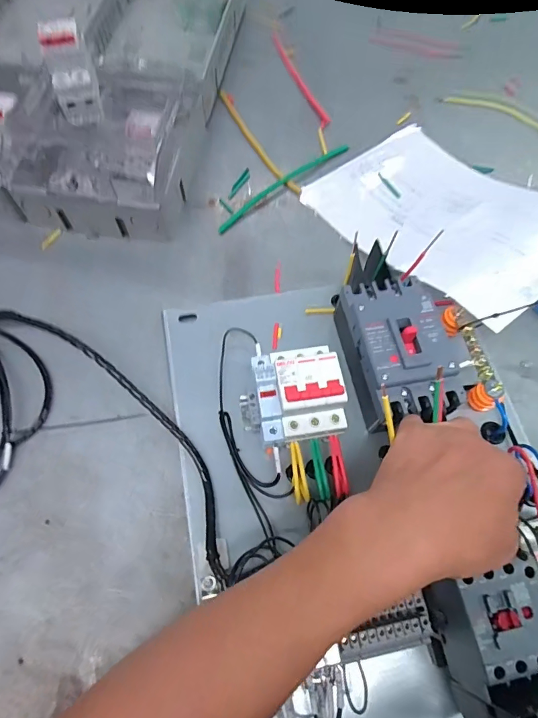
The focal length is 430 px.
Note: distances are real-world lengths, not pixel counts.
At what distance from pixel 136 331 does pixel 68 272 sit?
0.394 feet

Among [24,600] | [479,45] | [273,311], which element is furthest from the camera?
[479,45]

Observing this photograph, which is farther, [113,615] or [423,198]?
[423,198]

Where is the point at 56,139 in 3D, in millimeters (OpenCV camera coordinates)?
(-230, -237, 464)

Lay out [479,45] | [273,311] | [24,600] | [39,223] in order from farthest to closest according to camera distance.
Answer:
1. [479,45]
2. [39,223]
3. [273,311]
4. [24,600]

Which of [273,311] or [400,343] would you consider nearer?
[400,343]

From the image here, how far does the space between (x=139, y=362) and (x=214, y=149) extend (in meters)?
0.321

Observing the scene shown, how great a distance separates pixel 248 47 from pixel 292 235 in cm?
36.5

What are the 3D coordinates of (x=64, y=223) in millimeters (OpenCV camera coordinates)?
(-237, -157, 498)

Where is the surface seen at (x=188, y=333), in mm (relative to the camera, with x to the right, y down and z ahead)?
(-82, -26, 440)

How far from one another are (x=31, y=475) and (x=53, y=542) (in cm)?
6.5

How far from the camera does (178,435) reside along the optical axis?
0.390 metres

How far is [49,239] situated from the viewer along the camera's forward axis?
0.489m

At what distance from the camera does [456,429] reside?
30.1cm

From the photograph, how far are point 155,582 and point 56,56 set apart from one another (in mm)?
485

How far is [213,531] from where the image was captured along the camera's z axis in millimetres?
360

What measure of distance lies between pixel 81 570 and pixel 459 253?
47.7 cm

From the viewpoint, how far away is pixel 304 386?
35.1cm

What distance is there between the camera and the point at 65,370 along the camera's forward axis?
0.435 meters

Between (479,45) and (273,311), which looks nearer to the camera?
(273,311)

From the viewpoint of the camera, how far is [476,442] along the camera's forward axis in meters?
0.287

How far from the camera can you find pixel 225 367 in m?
0.419

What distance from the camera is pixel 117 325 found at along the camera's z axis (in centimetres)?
46.1
